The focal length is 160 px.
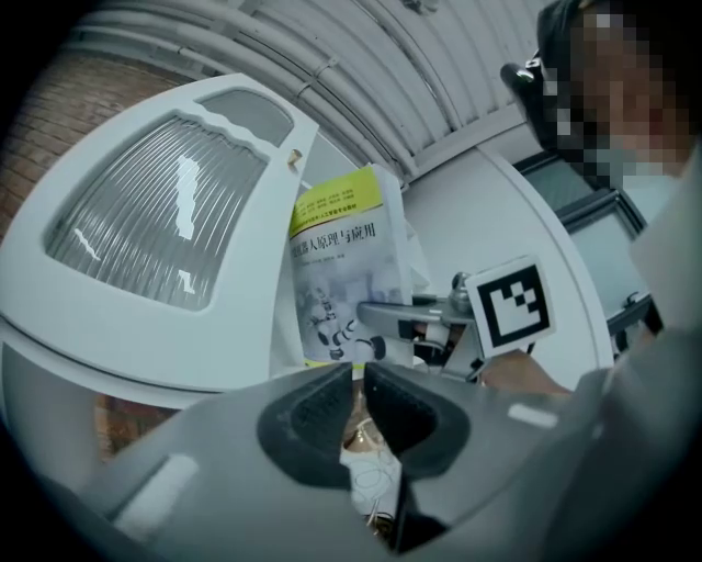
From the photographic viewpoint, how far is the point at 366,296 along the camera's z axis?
0.197 metres

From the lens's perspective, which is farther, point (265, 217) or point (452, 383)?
point (265, 217)

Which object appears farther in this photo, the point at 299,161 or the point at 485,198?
the point at 485,198

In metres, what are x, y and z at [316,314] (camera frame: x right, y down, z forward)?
(-0.052, 0.047, 0.216)

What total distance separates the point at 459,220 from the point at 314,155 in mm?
1032

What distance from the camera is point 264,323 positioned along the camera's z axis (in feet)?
0.462

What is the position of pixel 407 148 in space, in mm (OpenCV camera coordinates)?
(496, -1254, 1303)

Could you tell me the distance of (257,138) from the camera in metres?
0.200

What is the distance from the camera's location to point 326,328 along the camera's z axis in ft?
0.699

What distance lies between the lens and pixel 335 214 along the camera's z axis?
0.192 meters

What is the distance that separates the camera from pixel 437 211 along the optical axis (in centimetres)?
116.6

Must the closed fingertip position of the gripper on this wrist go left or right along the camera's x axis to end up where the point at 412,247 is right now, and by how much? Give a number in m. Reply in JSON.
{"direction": "right", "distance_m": 0.300}

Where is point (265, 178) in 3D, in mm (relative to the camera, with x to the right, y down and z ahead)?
(-126, -143, 195)

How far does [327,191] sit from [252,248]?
0.110 metres

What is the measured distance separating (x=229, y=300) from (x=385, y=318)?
5.95 inches

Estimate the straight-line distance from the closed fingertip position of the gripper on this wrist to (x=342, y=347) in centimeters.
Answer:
10.6

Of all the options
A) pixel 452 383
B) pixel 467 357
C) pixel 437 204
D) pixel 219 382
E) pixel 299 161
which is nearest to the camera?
pixel 452 383

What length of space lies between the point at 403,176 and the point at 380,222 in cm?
148.9

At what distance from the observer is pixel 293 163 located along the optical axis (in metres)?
0.242

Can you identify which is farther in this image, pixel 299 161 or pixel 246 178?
pixel 299 161

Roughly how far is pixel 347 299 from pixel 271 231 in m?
0.123

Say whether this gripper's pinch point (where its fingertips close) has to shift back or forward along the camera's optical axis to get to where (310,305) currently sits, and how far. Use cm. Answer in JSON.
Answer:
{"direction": "forward", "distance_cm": 11.0}

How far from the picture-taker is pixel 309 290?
220 mm

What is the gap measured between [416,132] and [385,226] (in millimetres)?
1690

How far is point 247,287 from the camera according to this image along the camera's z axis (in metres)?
0.140

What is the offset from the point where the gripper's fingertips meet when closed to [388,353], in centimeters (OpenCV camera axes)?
(3.3, 3.8, 8.1)

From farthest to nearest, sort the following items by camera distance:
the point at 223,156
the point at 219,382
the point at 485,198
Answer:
the point at 485,198 > the point at 223,156 > the point at 219,382
